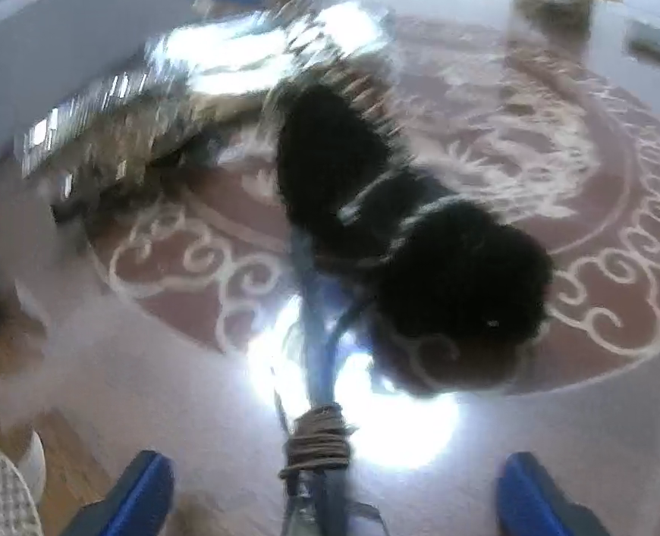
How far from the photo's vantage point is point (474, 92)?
0.24m

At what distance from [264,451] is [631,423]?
10.7cm

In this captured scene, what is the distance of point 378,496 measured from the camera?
10.7cm

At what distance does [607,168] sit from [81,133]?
23.7 cm

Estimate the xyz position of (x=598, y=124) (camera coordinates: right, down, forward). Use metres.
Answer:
(0.145, -0.084, 0.220)

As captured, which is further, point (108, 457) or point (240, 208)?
point (240, 208)

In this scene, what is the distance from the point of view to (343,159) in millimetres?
132

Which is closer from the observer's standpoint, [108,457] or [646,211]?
[108,457]

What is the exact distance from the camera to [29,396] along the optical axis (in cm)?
13.4

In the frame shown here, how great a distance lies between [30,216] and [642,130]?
1.098 feet

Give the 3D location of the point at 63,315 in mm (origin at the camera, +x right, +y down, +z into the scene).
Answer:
(-101, 15, 157)

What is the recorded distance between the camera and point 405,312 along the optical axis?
0.13 metres

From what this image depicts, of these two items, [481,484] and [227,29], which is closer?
[481,484]

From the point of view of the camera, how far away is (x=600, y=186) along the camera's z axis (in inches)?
7.22

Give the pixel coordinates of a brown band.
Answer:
(315, 440)

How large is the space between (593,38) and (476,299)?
34.9 cm

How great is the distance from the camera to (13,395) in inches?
5.32

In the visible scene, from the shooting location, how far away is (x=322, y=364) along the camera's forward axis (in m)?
0.13
